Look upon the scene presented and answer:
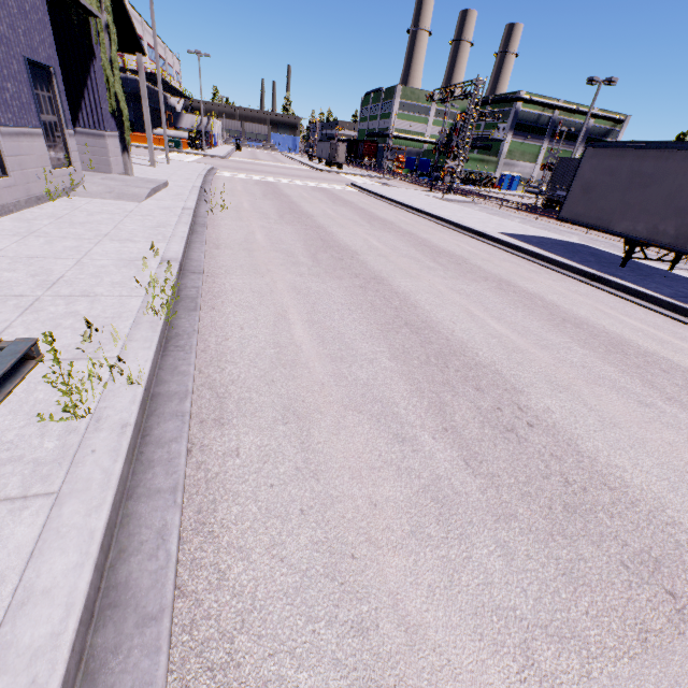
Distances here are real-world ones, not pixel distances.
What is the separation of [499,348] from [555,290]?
4881 mm

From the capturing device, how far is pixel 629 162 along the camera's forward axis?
11.4 meters

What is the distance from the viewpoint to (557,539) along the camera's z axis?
277 centimetres

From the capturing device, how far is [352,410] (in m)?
3.84

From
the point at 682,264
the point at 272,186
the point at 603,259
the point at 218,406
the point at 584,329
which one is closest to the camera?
the point at 218,406

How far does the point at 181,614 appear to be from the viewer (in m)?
2.03

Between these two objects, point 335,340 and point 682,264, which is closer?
point 335,340

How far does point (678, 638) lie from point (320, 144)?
7073 cm

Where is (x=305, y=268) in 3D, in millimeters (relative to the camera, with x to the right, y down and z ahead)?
(-899, -1785, 8102)

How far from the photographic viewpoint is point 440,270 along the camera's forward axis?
947cm

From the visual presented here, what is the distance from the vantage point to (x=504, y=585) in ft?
7.88

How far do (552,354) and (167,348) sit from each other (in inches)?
231

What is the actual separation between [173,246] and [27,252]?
7.71 ft

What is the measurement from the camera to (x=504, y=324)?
6641mm

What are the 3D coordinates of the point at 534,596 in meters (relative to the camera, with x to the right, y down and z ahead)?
(1.31, 1.73, 2.37)

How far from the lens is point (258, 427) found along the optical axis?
3424 mm

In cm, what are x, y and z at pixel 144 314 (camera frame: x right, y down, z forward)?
(-256, -38, 441)

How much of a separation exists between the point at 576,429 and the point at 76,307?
21.1 feet

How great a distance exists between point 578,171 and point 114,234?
1579 centimetres

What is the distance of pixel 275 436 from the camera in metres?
3.34

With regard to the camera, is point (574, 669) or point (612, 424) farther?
point (612, 424)

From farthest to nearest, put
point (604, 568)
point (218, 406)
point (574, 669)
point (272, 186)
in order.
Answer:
point (272, 186)
point (218, 406)
point (604, 568)
point (574, 669)

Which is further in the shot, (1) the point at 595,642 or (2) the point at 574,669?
(1) the point at 595,642
